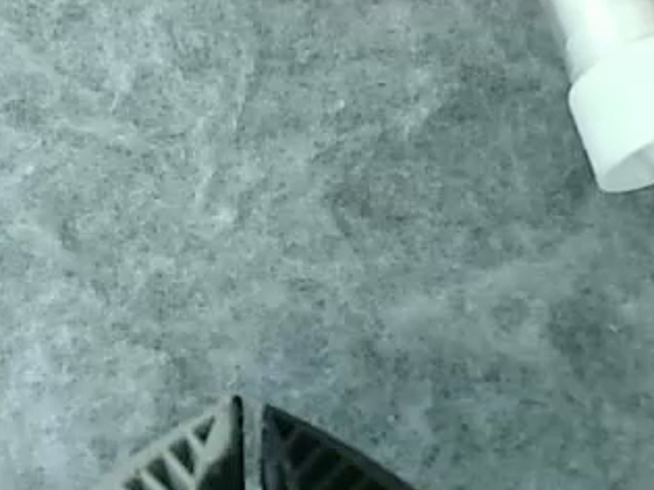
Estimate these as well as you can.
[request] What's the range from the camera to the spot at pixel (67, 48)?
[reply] 0.196 m
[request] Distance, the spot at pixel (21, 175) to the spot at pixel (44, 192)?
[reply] 0.006 m
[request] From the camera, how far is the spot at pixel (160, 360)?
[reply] 0.178 m
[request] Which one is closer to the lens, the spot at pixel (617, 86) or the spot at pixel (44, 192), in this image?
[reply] the spot at pixel (617, 86)
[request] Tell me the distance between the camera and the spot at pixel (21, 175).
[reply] 0.189 m
